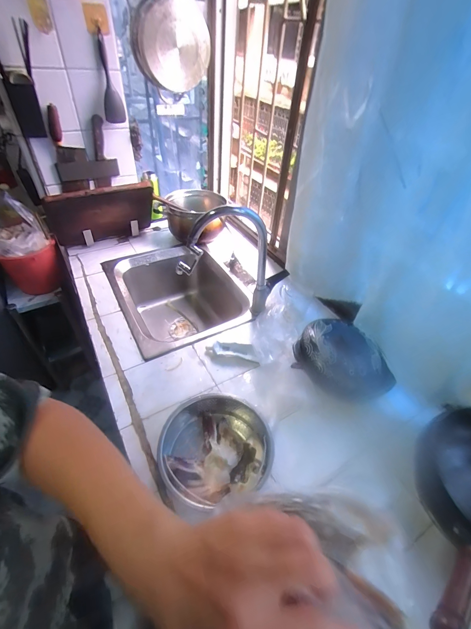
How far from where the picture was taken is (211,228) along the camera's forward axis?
1.103 m

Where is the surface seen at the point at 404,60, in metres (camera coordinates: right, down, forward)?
(0.314, -0.473, 0.545)

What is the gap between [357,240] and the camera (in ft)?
2.420

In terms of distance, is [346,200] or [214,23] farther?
[214,23]

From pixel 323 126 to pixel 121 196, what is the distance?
2.076 ft

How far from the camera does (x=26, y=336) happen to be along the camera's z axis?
1.155m

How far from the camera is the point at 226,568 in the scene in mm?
190

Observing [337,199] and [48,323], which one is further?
[48,323]

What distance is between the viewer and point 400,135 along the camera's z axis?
23.34 inches

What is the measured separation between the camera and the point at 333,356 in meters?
0.671

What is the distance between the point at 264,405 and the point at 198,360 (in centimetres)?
20.8

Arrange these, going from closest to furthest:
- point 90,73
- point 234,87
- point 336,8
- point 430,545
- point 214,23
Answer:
point 430,545 < point 336,8 < point 90,73 < point 214,23 < point 234,87

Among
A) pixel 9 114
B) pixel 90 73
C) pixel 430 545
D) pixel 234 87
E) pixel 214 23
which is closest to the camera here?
pixel 430 545

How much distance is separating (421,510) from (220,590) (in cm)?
56.0

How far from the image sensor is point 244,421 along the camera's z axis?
644mm

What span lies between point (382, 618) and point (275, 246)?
3.244ft

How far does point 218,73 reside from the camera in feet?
3.708

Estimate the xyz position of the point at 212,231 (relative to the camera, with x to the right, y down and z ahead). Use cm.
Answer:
(-8.9, -31.6, 112.2)

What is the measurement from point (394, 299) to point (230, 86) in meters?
1.112

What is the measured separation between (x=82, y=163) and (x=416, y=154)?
942 mm

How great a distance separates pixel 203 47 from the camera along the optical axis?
1010 mm

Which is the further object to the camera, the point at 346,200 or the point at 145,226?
the point at 145,226

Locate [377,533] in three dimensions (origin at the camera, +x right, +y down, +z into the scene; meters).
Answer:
(0.130, 0.200, 0.266)
